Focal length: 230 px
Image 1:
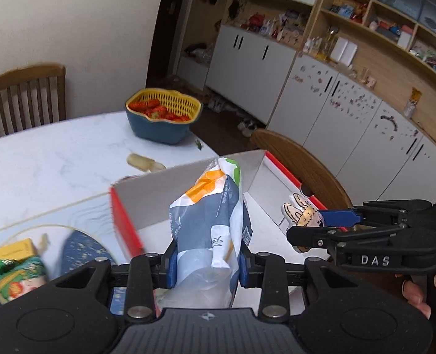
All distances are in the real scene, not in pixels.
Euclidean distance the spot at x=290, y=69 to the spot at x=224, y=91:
2.8 feet
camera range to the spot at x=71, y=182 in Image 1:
1.2 feet
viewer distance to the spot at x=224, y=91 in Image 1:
8.1 feet
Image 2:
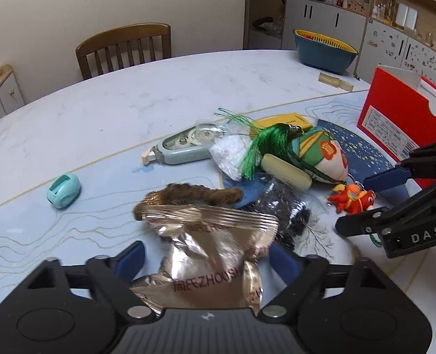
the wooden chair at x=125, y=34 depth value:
2.8 feet
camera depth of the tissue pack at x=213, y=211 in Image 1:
0.4 feet
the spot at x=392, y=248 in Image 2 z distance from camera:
0.4 feet
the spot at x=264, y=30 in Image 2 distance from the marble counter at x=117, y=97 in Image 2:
9.6 feet
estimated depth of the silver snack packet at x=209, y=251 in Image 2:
0.4 feet
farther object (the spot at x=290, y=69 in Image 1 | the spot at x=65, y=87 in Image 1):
the spot at x=290, y=69 in Image 1
